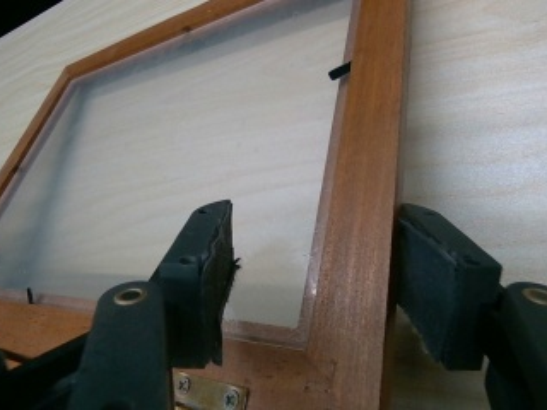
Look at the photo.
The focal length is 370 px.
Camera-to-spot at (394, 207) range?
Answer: ~8.7 cm
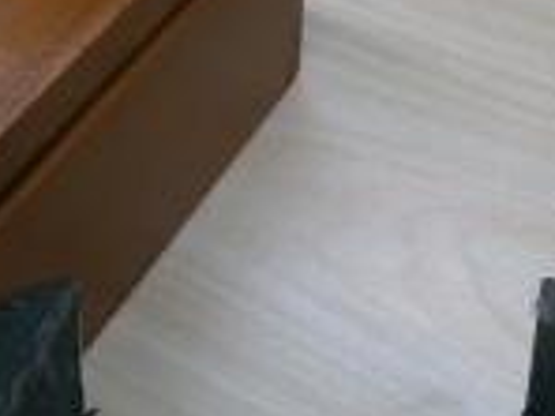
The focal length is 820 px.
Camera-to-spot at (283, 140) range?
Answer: ~19.3 cm
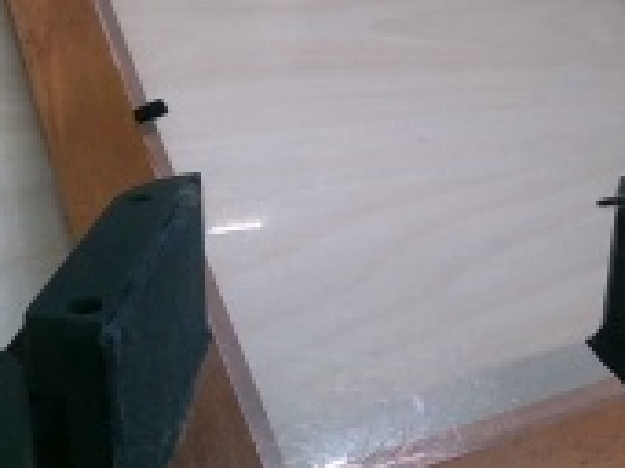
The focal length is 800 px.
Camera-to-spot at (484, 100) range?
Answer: ~24.2 cm
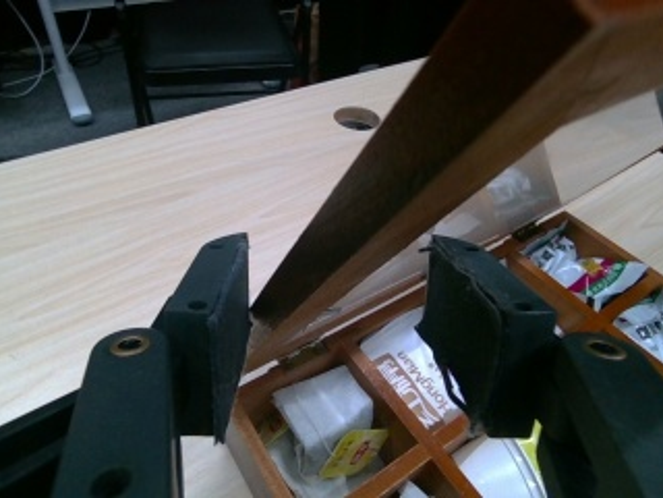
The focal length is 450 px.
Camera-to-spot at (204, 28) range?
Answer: ~109.6 cm
